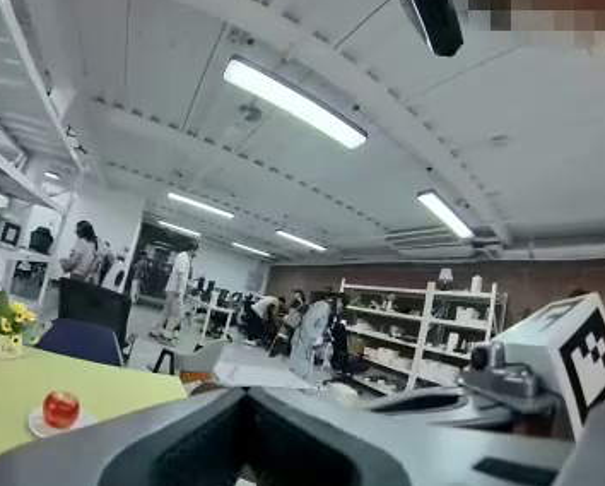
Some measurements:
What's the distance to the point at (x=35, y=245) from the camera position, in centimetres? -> 366.5 centimetres
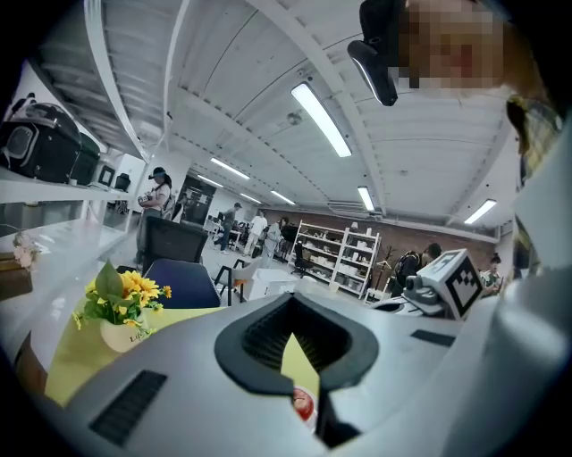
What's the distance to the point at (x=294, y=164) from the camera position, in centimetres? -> 318.6 centimetres
